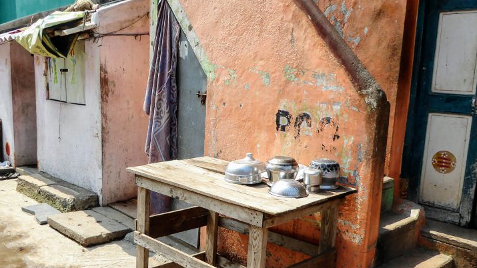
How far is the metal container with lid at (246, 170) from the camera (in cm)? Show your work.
Endpoints: (224, 170), (263, 170)
Actual size ≈ 27.2 cm
Apparent size = 263 − 224 = 39 px
Focal length ≈ 470 px
Depth = focal length × actual size / apparent size = 470 × 27.2 / 39 = 327.8 cm
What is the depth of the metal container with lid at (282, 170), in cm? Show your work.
Endpoints: (265, 169), (298, 169)
Actual size ≈ 22.9 cm
Apparent size = 298 − 265 = 33 px
Depth = focal length × actual size / apparent size = 470 × 22.9 / 33 = 326.2 cm
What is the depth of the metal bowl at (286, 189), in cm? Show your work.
Endpoints: (269, 190), (308, 193)
Actual size ≈ 25.0 cm
Apparent size = √((308 − 269)² + (193 − 190)²) = 39 px
Depth = focal length × actual size / apparent size = 470 × 25.0 / 39 = 301.3 cm
